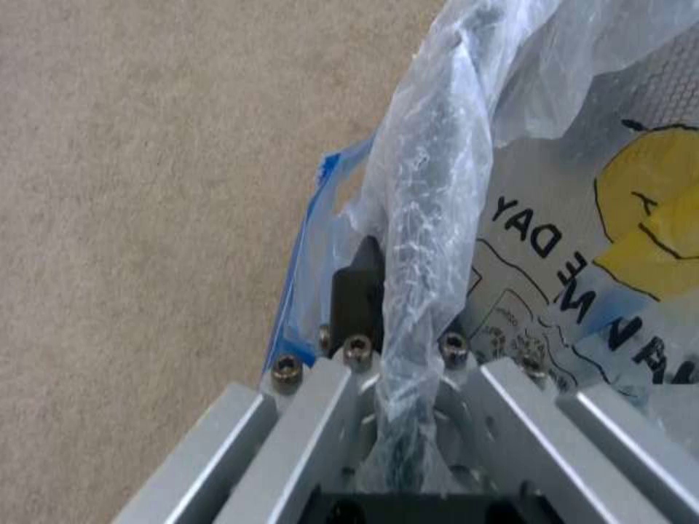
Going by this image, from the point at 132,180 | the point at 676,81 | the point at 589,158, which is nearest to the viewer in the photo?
the point at 676,81

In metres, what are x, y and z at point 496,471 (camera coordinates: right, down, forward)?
(0.035, 0.037, 0.086)

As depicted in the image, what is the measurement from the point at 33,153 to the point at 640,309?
564 mm

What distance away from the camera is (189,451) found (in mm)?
70

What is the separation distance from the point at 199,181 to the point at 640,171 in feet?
1.29

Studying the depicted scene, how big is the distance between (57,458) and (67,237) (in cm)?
16.4

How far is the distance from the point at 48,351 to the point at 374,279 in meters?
0.37

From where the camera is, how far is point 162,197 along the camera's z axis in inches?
15.52

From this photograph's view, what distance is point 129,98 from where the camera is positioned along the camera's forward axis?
0.43 metres

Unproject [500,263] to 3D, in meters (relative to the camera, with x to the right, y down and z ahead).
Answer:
(0.104, -0.001, 0.249)

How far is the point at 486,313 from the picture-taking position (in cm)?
27.4

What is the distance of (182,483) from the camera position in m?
0.07

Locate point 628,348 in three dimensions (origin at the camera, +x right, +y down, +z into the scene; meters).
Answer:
(0.159, 0.036, 0.204)

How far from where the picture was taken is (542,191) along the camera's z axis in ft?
0.68

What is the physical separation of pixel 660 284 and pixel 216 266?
365 millimetres

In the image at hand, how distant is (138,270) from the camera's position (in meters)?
0.37

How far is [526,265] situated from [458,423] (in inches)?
6.57

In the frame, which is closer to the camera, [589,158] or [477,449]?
[477,449]

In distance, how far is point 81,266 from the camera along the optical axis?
1.190 feet

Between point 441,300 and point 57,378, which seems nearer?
point 441,300

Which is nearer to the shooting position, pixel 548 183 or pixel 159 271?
pixel 548 183

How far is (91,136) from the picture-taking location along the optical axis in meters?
0.41

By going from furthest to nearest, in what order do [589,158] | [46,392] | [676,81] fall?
1. [46,392]
2. [589,158]
3. [676,81]
